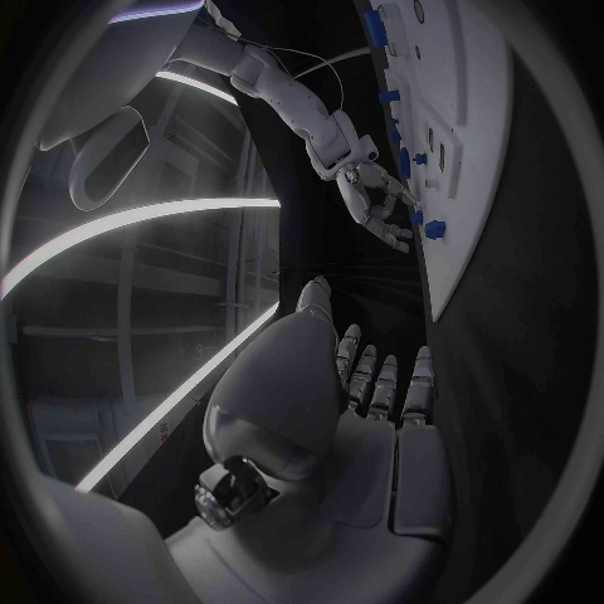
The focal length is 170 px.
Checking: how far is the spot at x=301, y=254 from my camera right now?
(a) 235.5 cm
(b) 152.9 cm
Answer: b
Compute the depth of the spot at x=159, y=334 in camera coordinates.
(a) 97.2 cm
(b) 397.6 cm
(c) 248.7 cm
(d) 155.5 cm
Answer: d
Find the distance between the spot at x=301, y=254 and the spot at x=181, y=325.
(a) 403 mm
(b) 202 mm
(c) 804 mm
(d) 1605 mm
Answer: d
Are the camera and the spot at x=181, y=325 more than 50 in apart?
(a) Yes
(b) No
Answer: a
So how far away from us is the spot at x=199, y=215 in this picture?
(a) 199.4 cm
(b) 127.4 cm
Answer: a
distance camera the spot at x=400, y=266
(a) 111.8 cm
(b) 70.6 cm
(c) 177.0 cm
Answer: a
